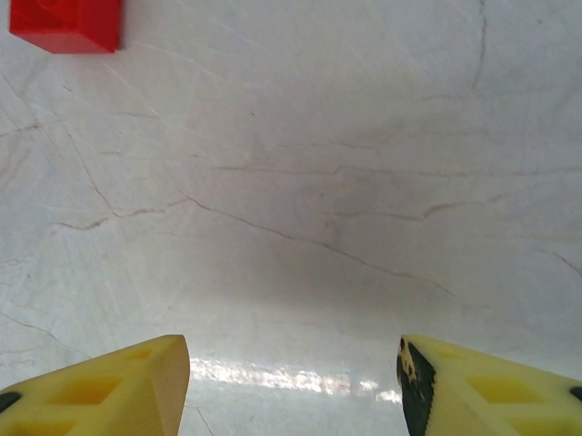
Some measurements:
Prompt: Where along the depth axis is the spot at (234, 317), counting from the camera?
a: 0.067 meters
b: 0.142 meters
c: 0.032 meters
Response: b

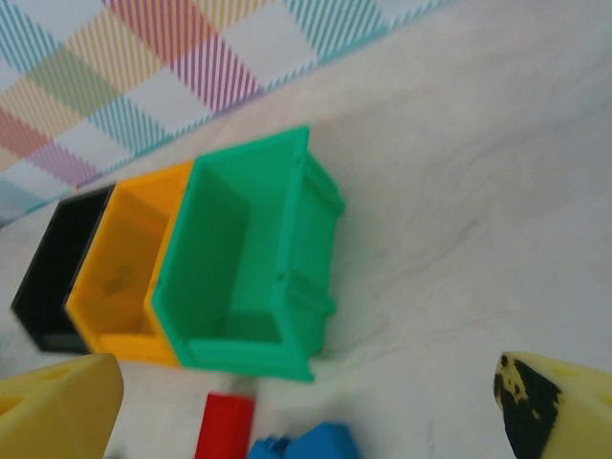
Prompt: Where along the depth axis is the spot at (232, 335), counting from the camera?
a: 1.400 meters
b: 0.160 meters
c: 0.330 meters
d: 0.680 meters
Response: c

